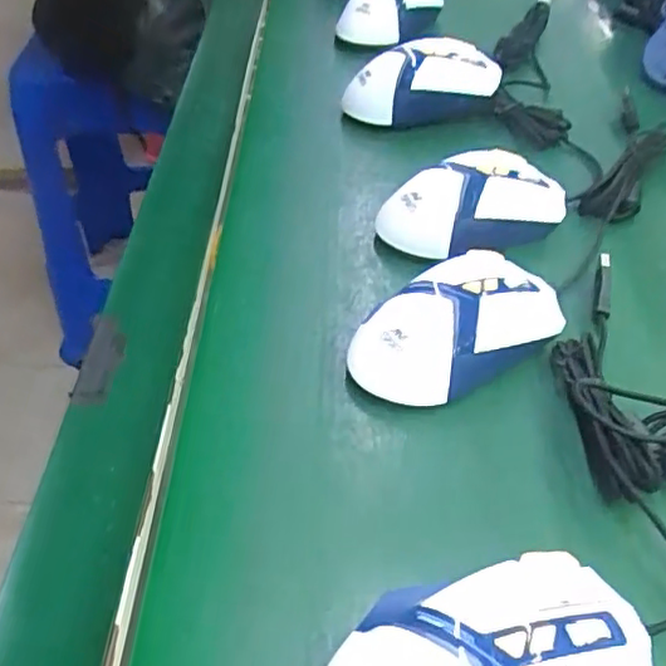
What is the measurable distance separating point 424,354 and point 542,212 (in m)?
0.161

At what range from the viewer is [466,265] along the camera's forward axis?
0.400 m

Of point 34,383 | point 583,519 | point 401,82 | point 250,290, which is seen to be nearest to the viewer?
point 583,519

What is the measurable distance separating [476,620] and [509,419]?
136 millimetres

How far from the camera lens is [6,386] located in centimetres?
140.8

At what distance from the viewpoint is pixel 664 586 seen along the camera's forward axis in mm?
304

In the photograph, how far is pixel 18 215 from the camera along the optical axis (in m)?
1.641

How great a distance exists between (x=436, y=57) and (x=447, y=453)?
1.202ft

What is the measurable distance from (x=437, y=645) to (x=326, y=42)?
0.648 metres

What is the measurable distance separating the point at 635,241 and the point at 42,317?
4.307 feet

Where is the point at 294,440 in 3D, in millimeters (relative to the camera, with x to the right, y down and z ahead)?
(-19, 54, 356)

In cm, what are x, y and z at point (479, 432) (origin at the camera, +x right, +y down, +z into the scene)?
(7.4, 5.0, 35.7)

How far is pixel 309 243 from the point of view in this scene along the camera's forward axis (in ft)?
1.655

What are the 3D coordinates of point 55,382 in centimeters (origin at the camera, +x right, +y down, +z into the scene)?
(-53.9, 9.7, 138.9)

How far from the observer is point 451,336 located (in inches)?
14.22

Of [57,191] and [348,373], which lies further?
[57,191]

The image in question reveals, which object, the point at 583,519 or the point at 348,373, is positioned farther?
the point at 348,373

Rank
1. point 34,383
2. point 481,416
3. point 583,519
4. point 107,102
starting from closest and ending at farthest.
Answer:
point 583,519 → point 481,416 → point 107,102 → point 34,383

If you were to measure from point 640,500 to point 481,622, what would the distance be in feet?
0.396

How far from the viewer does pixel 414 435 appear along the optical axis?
0.358 metres

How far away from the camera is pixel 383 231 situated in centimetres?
45.4

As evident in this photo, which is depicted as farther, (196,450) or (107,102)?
(107,102)

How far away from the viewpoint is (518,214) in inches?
17.74
